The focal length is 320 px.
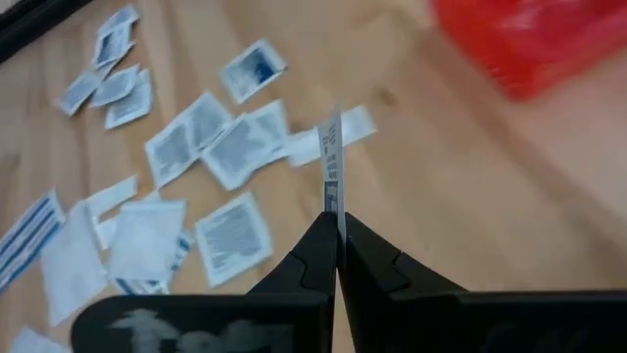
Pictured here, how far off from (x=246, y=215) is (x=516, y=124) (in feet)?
0.58

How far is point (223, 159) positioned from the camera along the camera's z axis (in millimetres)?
243

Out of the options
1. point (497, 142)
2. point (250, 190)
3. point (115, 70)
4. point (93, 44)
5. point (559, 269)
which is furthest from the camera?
point (93, 44)

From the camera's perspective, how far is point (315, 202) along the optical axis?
206 mm

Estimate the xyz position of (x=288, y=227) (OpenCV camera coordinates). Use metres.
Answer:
(-0.015, 0.033, 0.205)

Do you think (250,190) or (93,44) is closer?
(250,190)

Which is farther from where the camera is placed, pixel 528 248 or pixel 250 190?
pixel 250 190

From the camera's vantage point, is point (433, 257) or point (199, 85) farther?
point (199, 85)

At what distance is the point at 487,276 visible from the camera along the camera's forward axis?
0.16m

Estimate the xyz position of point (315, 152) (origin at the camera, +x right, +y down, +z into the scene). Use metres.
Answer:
(0.003, -0.017, 0.219)

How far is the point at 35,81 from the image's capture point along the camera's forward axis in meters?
0.39

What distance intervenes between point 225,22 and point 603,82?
0.29 metres

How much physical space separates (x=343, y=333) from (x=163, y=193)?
172 mm

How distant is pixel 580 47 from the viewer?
0.516 feet

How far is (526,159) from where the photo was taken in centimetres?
17.4

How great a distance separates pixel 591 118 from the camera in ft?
0.56

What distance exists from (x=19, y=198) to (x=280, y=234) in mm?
289

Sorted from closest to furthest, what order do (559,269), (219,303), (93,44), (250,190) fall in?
(219,303)
(559,269)
(250,190)
(93,44)

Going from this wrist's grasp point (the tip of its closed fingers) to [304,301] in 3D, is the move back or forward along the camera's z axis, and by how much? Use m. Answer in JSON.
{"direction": "back", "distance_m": 0.074}

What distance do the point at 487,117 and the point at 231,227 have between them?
0.18 m

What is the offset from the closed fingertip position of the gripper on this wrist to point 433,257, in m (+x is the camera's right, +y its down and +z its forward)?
(0.055, 0.025, 0.062)

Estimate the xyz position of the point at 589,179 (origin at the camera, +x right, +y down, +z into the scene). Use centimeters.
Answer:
(14.1, 0.2, 16.1)

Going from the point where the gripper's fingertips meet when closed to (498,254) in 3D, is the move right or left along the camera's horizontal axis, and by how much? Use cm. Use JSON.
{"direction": "right", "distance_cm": 8.4}

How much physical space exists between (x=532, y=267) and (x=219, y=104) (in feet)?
0.79

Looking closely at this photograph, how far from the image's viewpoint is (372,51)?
236mm

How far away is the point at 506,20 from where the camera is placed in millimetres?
202

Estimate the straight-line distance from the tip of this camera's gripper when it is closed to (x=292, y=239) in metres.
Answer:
0.10
